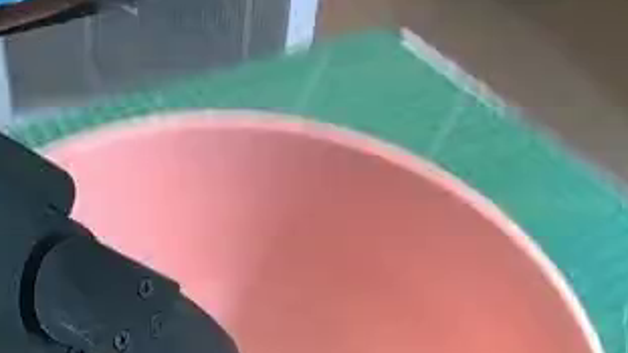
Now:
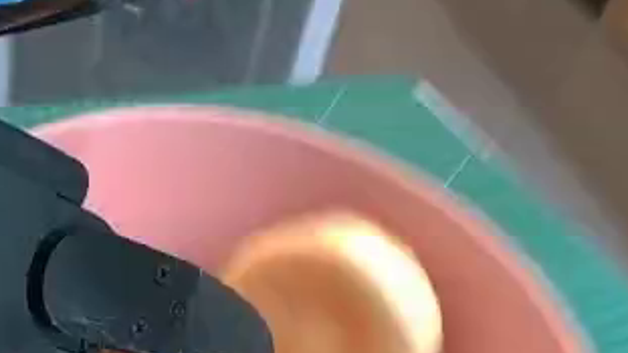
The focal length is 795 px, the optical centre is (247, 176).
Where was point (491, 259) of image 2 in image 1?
[486, 223]
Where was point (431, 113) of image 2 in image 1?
[421, 62]
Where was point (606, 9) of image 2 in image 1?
out of view
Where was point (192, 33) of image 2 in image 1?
[180, 3]
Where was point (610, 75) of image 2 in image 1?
out of view
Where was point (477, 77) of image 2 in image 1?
out of view
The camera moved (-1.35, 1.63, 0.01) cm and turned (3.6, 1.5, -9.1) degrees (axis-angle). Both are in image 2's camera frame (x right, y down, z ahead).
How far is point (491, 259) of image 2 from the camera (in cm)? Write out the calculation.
In image 1: (486, 223)
Lens distortion: small
Without the rotation = (486, 223) rotated by (-3.6, -1.5, 9.1) degrees = (451, 308)
Disparity in y = 308 - 259 = 49 px
Pixels from centre = 308 - 176 = 132 px
Depth = (focal length * move down - pixels from centre * move ahead) / disparity = (795 * 1.63 - 132 * 0.01) / 49 = (1295.85 - 1.32) / 49 = 1294.53 / 49 = 26.4 cm
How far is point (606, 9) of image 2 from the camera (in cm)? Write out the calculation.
In image 1: out of view, so can't triangulate
Depth ~ 246.6 cm
